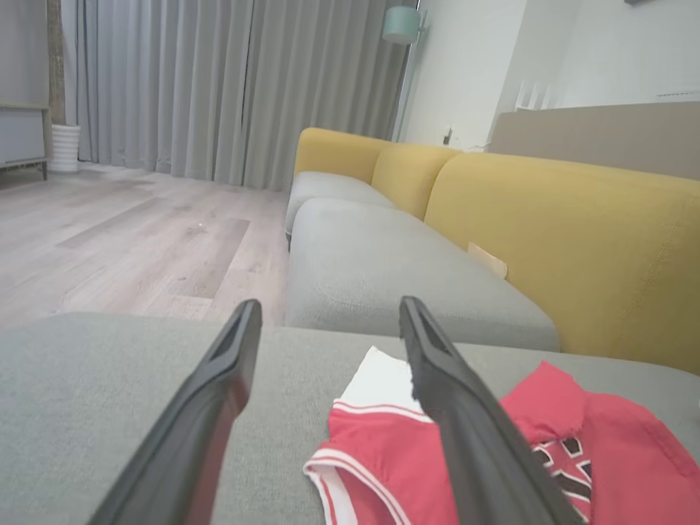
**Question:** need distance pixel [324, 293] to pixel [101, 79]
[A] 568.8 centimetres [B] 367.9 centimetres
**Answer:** [B] 367.9 centimetres

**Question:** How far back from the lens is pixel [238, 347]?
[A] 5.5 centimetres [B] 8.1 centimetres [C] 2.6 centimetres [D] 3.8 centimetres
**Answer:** [B] 8.1 centimetres

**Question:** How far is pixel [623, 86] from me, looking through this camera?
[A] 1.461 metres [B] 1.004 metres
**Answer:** [A] 1.461 metres

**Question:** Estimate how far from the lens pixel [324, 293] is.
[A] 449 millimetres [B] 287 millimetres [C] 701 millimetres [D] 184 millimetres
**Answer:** [C] 701 millimetres

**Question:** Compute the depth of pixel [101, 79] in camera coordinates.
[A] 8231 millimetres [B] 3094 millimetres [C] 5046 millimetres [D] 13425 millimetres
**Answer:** [B] 3094 millimetres

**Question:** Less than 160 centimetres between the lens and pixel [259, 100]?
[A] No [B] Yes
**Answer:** [A] No

